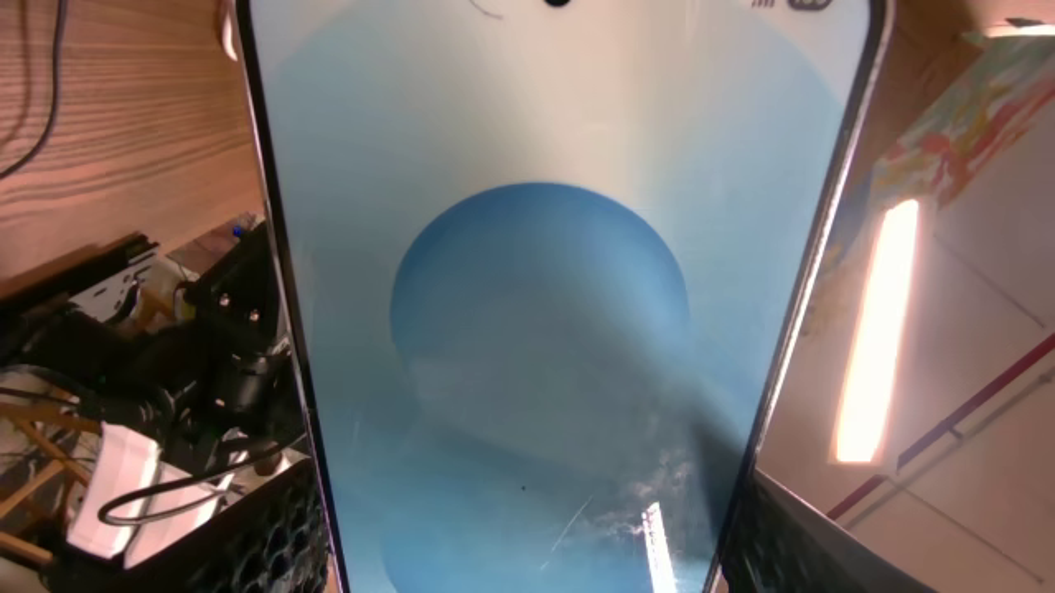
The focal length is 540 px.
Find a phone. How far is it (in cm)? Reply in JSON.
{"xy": [554, 163], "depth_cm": 6.5}
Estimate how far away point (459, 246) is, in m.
0.071
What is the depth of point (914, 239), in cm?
181.0
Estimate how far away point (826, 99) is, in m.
0.062
